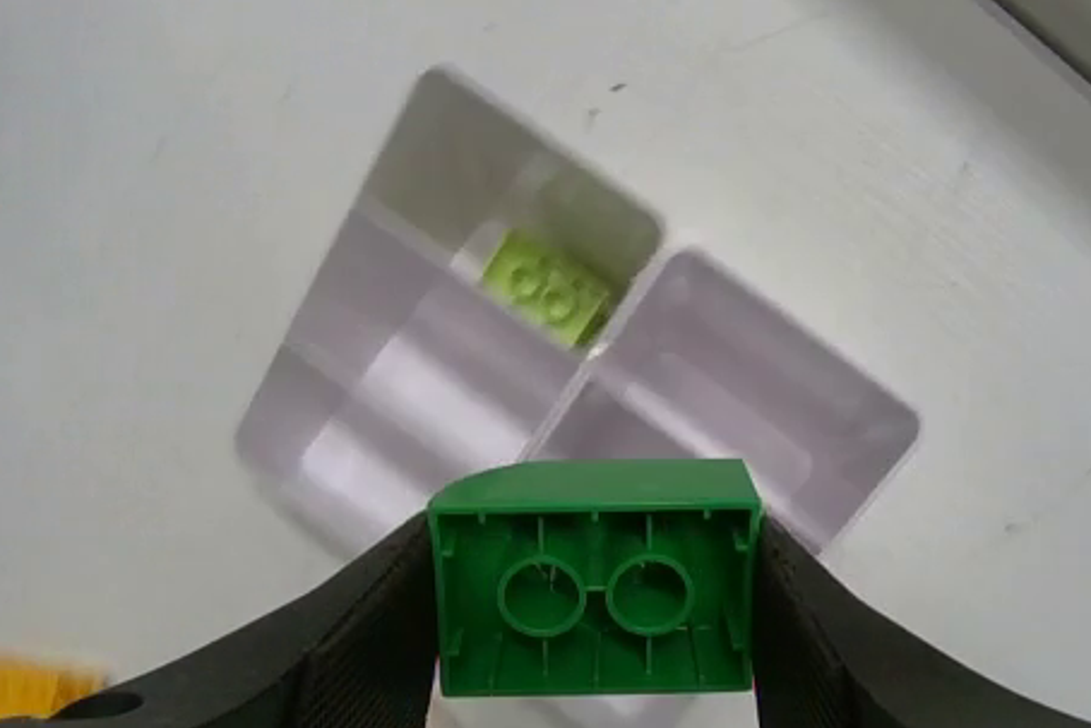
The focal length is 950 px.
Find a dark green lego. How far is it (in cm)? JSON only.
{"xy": [585, 575], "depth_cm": 13.5}
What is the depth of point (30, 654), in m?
0.40
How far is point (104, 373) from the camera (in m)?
0.41
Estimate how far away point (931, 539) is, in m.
0.41
